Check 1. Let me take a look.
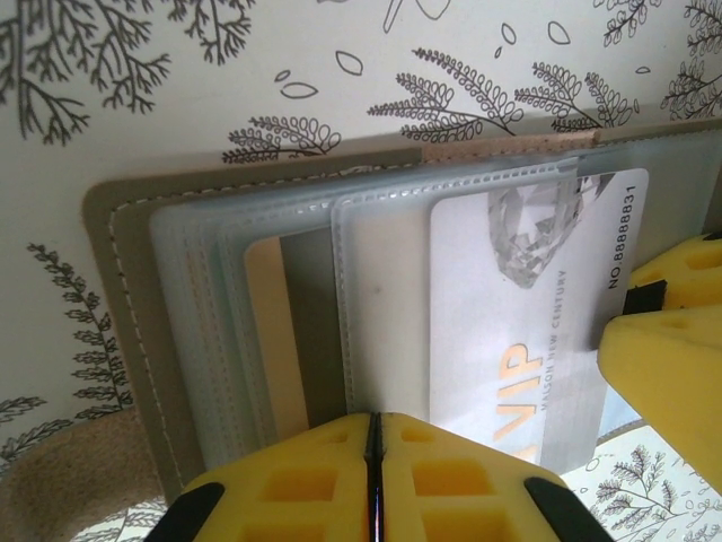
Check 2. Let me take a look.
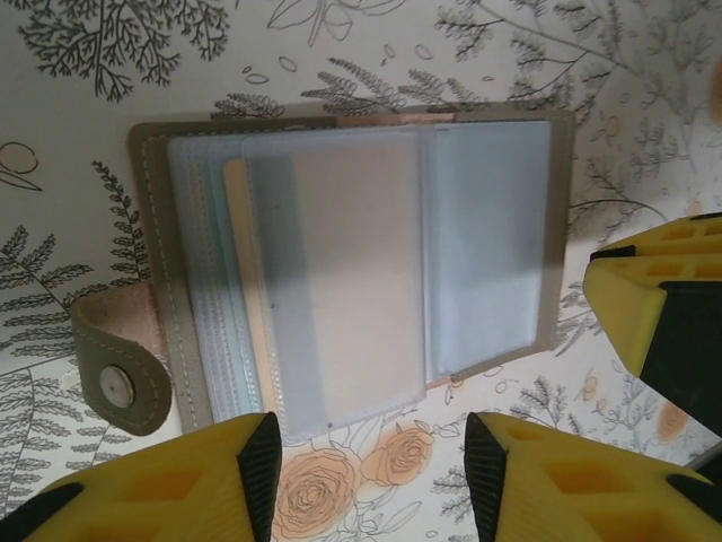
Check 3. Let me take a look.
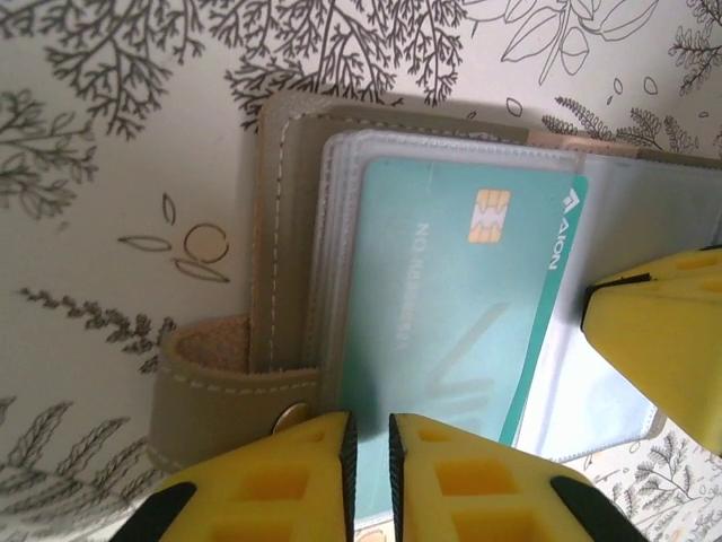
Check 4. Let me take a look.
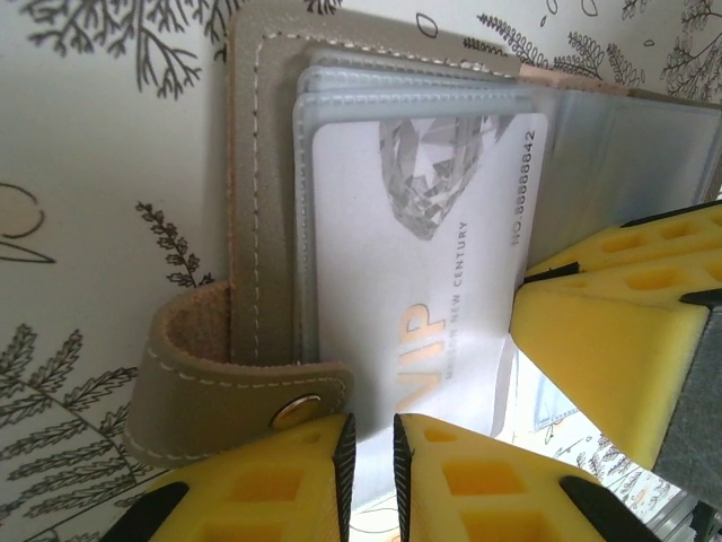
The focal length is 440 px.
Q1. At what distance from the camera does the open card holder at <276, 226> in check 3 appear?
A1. It's roughly 7.9cm from the lens.

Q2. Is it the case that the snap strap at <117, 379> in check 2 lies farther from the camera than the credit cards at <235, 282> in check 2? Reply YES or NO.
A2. NO

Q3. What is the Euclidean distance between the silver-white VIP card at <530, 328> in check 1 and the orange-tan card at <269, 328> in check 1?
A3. Around 5.8cm.

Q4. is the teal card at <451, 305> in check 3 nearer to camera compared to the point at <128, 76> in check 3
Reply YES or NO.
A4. NO

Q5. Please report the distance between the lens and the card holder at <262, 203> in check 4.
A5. Approximately 6.8cm.

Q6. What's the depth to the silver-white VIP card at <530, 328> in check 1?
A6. Approximately 9.8cm.

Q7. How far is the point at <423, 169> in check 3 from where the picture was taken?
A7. 8.0cm.

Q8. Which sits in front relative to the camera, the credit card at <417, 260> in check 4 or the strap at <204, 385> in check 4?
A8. The strap is in front.

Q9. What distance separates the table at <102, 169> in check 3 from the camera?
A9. It's about 6.7cm away.

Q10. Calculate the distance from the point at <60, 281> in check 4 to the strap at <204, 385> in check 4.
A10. Estimated: 2.5cm.

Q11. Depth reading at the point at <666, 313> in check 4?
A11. Maybe 7.4cm.

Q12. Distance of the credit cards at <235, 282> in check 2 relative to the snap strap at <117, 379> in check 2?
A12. My estimate is 4.1cm.

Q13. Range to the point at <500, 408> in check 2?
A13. Close to 20.5cm.

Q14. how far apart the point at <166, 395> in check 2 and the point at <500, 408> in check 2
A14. That's roughly 15.9cm.

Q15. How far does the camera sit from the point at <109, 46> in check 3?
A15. It's about 6.2cm away.

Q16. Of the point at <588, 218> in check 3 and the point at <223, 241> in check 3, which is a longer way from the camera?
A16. The point at <588, 218> in check 3, by depth.

